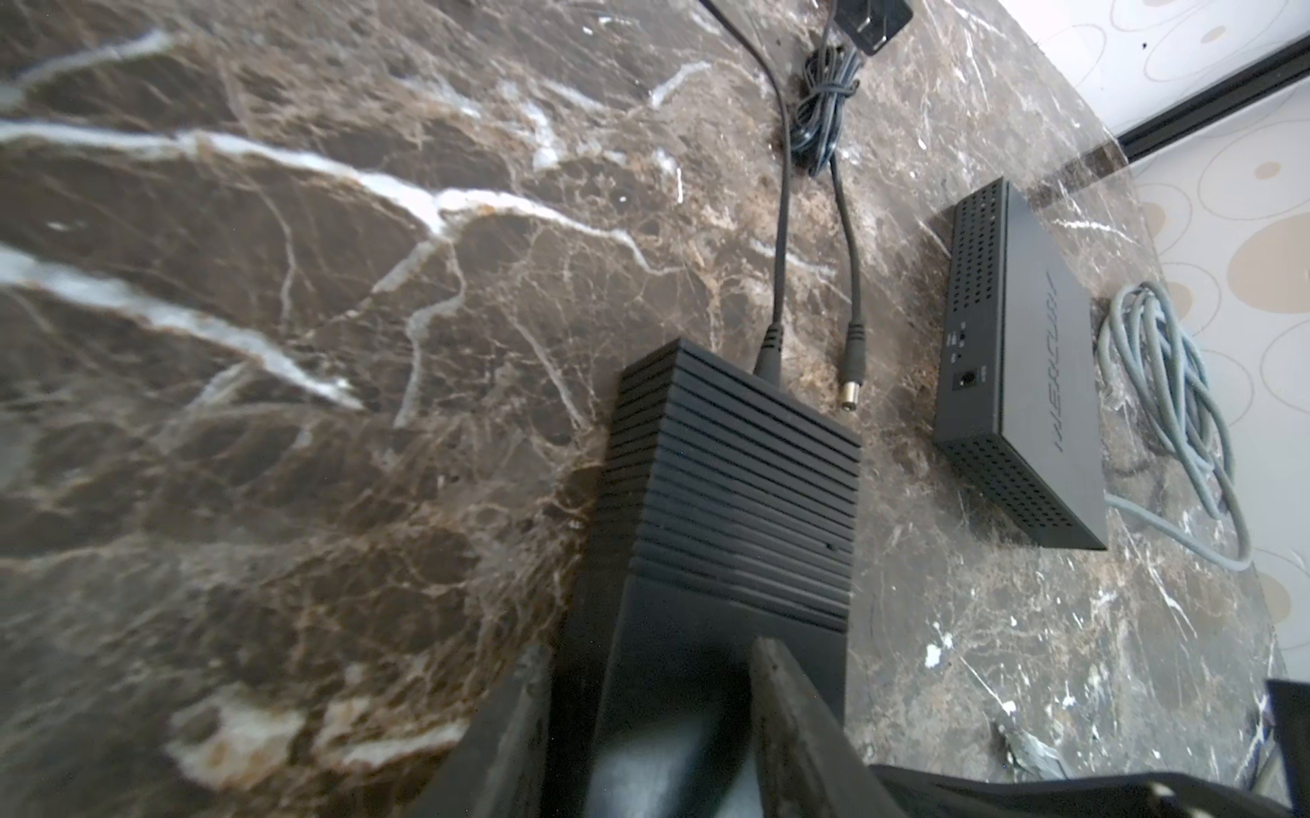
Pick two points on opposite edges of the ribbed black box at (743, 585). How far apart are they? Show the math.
Actual size ≈ 6.7 cm
Edges: (579, 574), (849, 593)
Size in the image = √((849 − 579)² + (593 − 574)²) = 271 px
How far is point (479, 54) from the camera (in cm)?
12.5
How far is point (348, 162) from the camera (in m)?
0.102
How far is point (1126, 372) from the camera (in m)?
0.378
